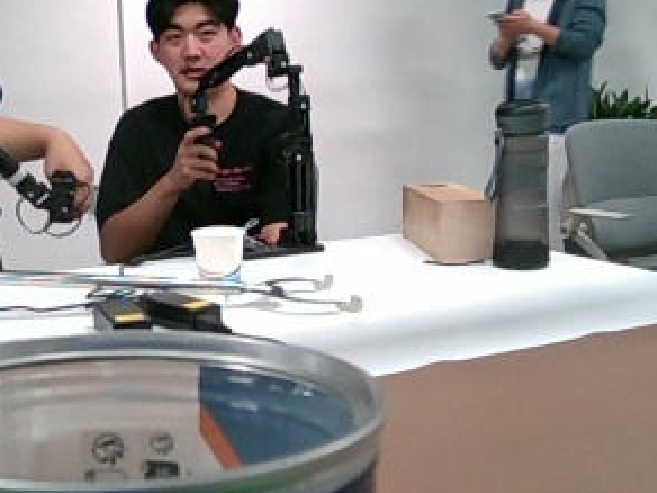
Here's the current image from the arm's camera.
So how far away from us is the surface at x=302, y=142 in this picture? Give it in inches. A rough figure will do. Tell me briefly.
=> Around 66 inches.
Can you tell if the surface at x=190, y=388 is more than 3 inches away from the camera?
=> yes
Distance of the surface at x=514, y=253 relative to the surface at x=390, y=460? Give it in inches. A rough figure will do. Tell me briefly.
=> Approximately 29 inches.
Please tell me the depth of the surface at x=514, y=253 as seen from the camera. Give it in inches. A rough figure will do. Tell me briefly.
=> Roughly 52 inches from the viewpoint.
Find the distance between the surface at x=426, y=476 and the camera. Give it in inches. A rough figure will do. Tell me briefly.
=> Close to 24 inches.
